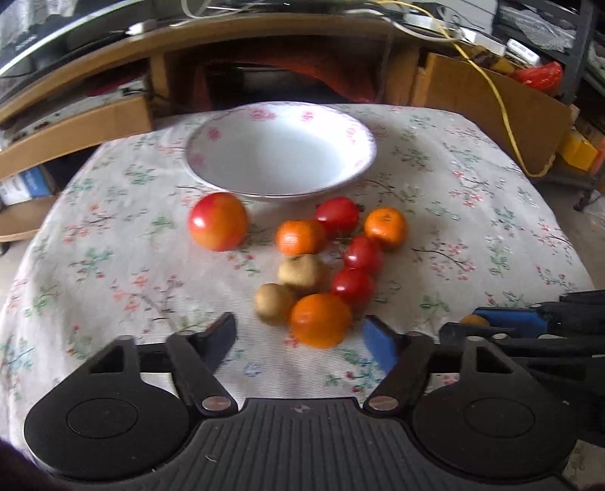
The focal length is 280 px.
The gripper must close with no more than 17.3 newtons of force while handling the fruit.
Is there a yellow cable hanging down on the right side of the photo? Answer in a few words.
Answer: Yes, there is.
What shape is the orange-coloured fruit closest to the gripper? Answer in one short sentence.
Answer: It is round.
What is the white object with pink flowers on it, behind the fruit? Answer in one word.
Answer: Bowl
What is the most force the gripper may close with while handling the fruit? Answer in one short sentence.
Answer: The gripper may close with at most 17.3 newtons.
Please determine whether the white flowered bowl @ <280, 159> is closer to the camera than the big red-orange fruit @ <218, 221>.
Answer: No.
Is the gap between the camera and the spot at <517, 210> smaller than 17 centimetres?
Answer: No.
